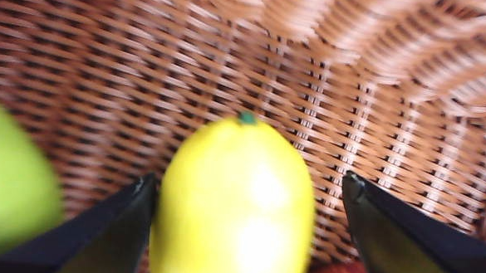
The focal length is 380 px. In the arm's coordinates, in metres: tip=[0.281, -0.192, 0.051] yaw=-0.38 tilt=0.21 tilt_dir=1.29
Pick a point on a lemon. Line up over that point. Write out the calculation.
Lemon: pixel (232, 234)
Going straight down, the gripper lands at: (250, 184)
Gap right in the image ≈ -0.005 m
Gap up in the image ≈ -0.006 m
Image right, in the arm's axes = (cos(yaw), sin(yaw)) = (cos(-0.38), sin(-0.38)) = (0.929, -0.371)
Image up, in the arm's axes = (-sin(yaw), cos(yaw)) = (0.371, 0.929)
Move = gap right × image right + gap up × image up = -0.005 × (0.929, -0.371) + (-0.006) × (0.371, 0.929) = (-0.007, -0.004) m
Goal = tip + move = (0.281, -0.192) + (-0.007, -0.004) = (0.274, -0.196) m
Distance to move = √((-0.007)² + (-0.004)²) = 0.008 m
Lined up to begin with (within 0.02 m)? 0.008 < 0.02, so yes
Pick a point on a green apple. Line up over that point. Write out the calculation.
Green apple: pixel (20, 195)
Going straight down, the gripper lands at: (250, 184)
Gap right in the image ≈ -0.072 m
Gap up in the image ≈ 0.002 m
Image right, in the arm's axes = (cos(yaw), sin(yaw)) = (cos(-0.38), sin(-0.38)) = (0.929, -0.371)
Image up, in the arm's axes = (-sin(yaw), cos(yaw)) = (0.371, 0.929)
Move = gap right × image right + gap up × image up = -0.072 × (0.929, -0.371) + 0.002 × (0.371, 0.929) = (-0.066, 0.029) m
Goal = tip + move = (0.281, -0.192) + (-0.066, 0.029) = (0.215, -0.163) m
Distance to move = √((-0.066)² + 0.029²) = 0.072 m
Lined up to begin with (within 0.02 m)? 0.072 ≥ 0.02, so no
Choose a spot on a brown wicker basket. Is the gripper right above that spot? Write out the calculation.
Brown wicker basket: pixel (138, 25)
Going straight down, the gripper lands at: (250, 184)
Gap right in the image ≈ -0.048 m
Gap up in the image ≈ 0.058 m
Image right, in the arm's axes = (cos(yaw), sin(yaw)) = (cos(-0.38), sin(-0.38)) = (0.929, -0.371)
Image up, in the arm's axes = (-sin(yaw), cos(yaw)) = (0.371, 0.929)
Move = gap right × image right + gap up × image up = -0.048 × (0.929, -0.371) + 0.058 × (0.371, 0.929) = (-0.023, 0.072) m
Goal = tip + move = (0.281, -0.192) + (-0.023, 0.072) = (0.258, -0.120) m
Distance to move = √((-0.023)² + 0.072²) = 0.076 m
Lined up (within 0.02 m)? 0.076 ≥ 0.02, so no
